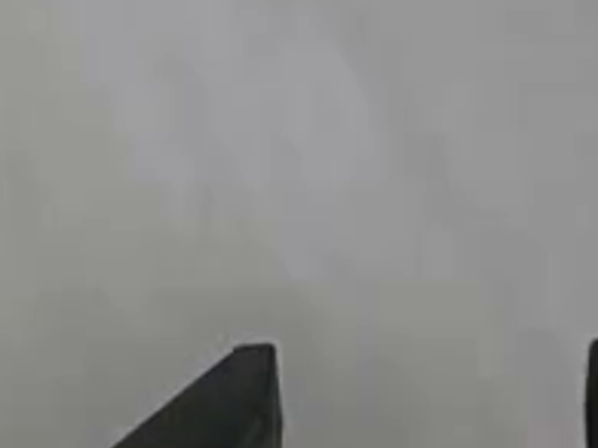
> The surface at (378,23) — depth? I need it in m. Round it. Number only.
0.21
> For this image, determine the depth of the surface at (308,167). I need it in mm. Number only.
206
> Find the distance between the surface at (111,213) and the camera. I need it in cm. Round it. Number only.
20
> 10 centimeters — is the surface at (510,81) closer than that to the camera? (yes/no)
no
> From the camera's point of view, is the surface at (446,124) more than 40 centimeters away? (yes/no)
no
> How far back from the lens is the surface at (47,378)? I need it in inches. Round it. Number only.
8
